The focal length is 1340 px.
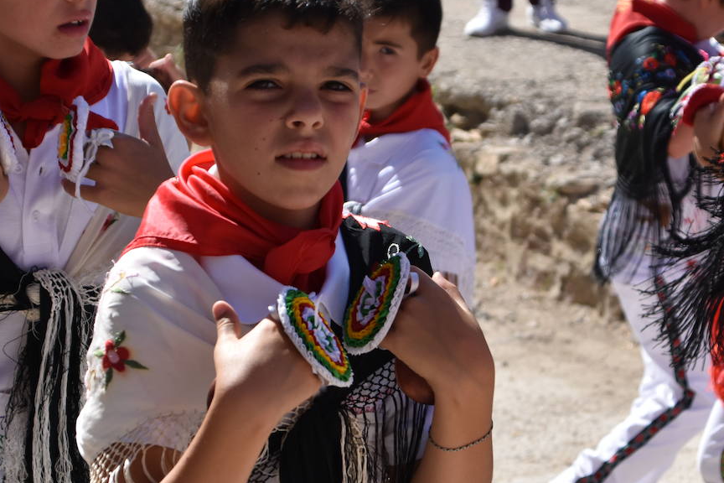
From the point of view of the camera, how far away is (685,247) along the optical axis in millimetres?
2855

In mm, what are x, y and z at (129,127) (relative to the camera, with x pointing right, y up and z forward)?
(-406, 198, 2345)

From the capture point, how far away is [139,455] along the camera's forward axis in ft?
5.32

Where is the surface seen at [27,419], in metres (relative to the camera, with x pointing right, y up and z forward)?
(-0.56, -0.30, 2.25)

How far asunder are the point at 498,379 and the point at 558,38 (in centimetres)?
270

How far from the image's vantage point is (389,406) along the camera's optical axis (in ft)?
5.78

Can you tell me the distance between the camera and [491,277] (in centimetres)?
680

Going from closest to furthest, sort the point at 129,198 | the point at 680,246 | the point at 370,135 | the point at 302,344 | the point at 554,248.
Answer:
the point at 302,344, the point at 129,198, the point at 680,246, the point at 370,135, the point at 554,248

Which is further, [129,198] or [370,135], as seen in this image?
[370,135]

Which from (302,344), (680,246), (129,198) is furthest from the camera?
(680,246)

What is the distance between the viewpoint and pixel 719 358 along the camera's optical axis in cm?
283

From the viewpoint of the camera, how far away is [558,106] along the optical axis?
677cm

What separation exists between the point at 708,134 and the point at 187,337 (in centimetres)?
212

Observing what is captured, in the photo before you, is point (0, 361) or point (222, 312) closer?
point (222, 312)

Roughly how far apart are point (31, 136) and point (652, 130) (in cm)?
212

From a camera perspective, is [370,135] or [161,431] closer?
[161,431]

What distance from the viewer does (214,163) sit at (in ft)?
6.21

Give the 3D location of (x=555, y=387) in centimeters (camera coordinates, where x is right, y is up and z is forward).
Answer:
(83, -63, 579)

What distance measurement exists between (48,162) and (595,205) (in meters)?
4.36

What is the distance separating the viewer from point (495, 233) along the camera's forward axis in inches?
268

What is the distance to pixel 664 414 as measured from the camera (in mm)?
4155

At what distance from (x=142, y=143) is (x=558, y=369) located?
4.06m

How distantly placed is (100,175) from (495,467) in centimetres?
326
